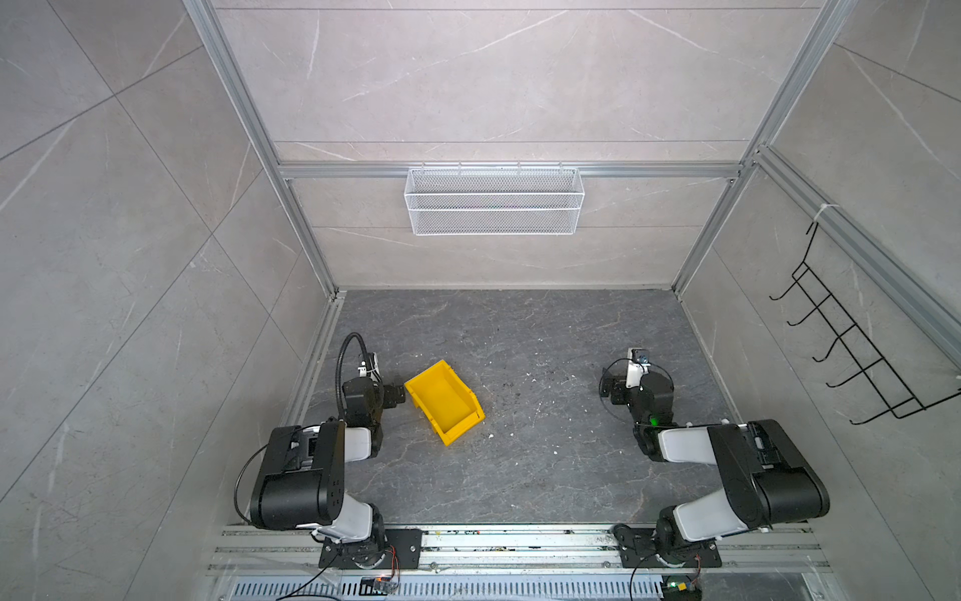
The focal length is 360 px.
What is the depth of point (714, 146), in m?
0.92
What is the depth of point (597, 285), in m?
1.28
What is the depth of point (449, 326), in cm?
113.4
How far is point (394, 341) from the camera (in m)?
1.10
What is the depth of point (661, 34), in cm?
73.9
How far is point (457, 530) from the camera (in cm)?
78.4
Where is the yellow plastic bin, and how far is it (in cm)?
(455, 409), 95.9 cm
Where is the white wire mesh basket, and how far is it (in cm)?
(434, 206), 90.4 cm
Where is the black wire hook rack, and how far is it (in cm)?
(899, 401), 59.5 cm
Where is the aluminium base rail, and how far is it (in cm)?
(252, 563), 73.4 cm
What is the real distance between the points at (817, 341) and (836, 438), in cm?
19.5
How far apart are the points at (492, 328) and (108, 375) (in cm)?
82.2
